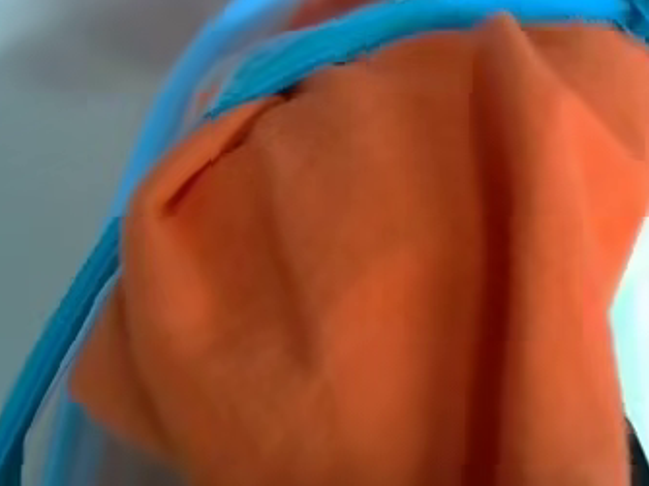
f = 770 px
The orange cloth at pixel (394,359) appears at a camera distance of 2.5 inches.
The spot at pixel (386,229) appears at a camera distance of 2.5 inches.
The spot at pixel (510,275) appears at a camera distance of 2.5 inches.
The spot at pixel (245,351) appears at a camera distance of 2.6 inches.
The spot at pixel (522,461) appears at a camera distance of 2.4 inches.
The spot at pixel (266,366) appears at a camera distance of 2.5 inches.
